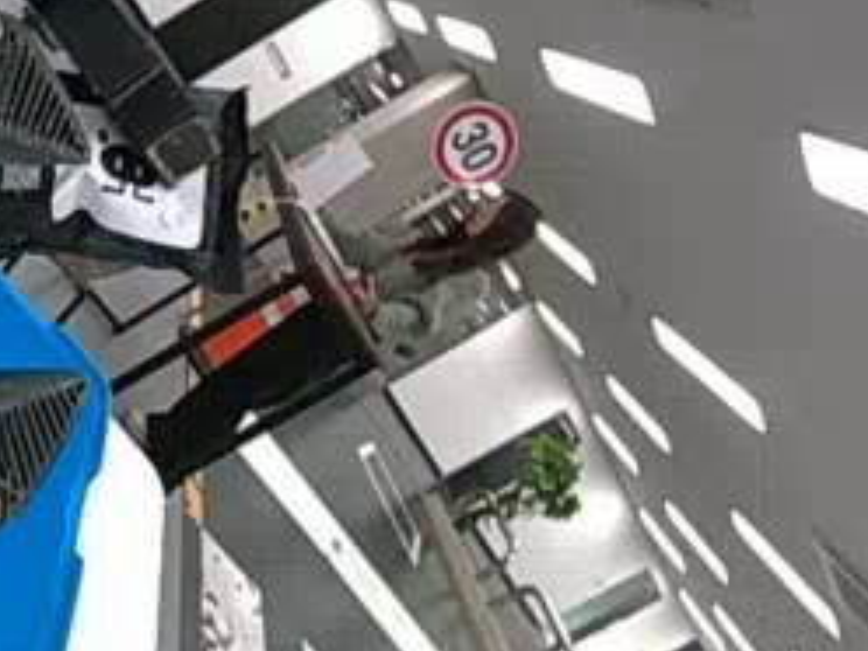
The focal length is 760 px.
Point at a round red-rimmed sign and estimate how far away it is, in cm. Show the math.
Position in the image: (474, 148)
Edge pixels: (435, 143), (516, 143)
Apparent size = 516 − 435 = 81 px
Real size ≈ 41.6 cm
Depth = focal length × real size / apparent size = 760 × 41.6 / 81 = 390.3 cm
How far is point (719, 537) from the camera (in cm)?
684.3
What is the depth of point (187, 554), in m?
2.60
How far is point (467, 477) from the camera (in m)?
8.85
